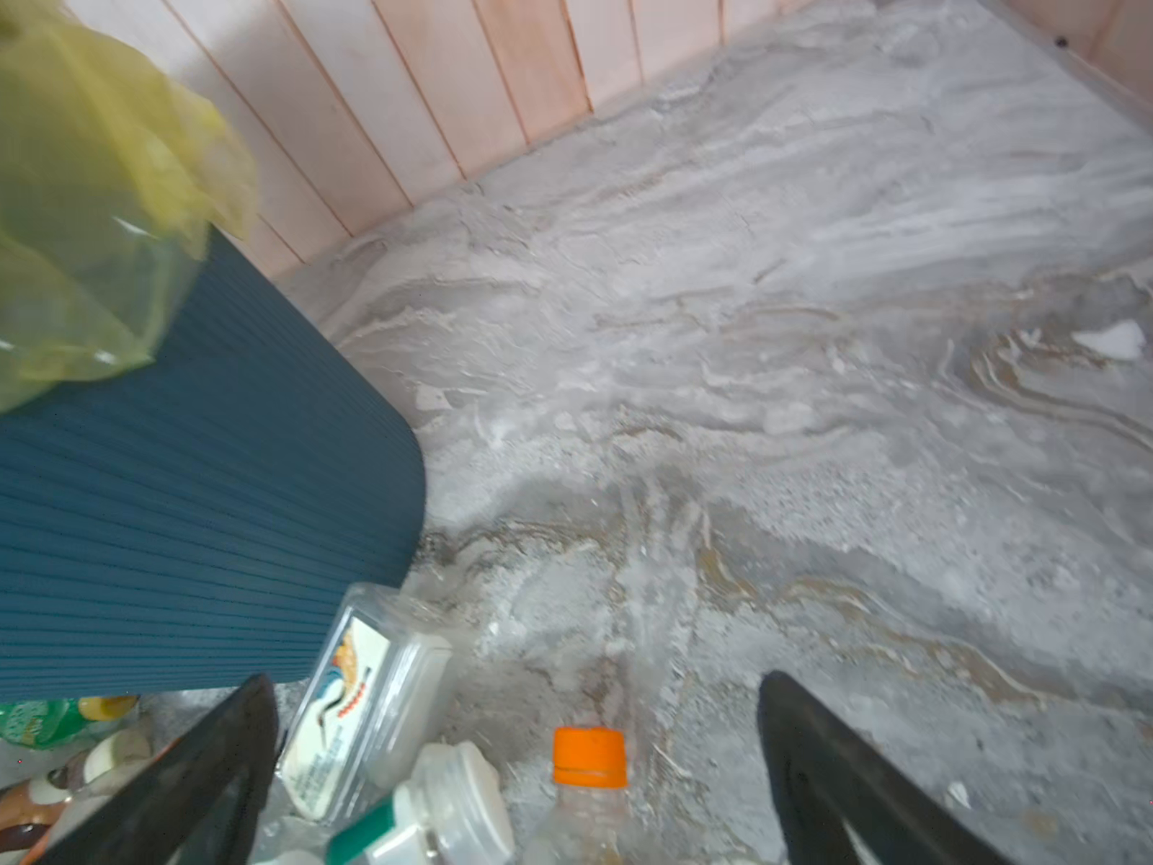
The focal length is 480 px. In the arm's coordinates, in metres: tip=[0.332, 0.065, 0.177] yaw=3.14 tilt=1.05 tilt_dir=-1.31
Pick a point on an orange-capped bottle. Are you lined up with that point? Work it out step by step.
Orange-capped bottle: pixel (589, 756)
Spot straight below the gripper: (656, 713)
Gap right in the image ≈ -0.021 m
Gap up in the image ≈ -0.013 m
Image right, in the arm's axes = (cos(yaw), sin(yaw)) = (cos(3.14), sin(3.14)) = (-1.000, 0.002)
Image up, in the arm's axes = (-sin(yaw), cos(yaw)) = (-0.002, -1.000)
Move = gap right × image right + gap up × image up = -0.021 × (-1.000, 0.002) + (-0.013) × (-0.002, -1.000) = (0.021, 0.013) m
Target = tip + move = (0.332, 0.065) + (0.021, 0.013) = (0.353, 0.078) m
Length of the move = √(0.021² + 0.013²) = 0.025 m
Lined up (within 0.02 m)? 0.025 ≥ 0.02, so no
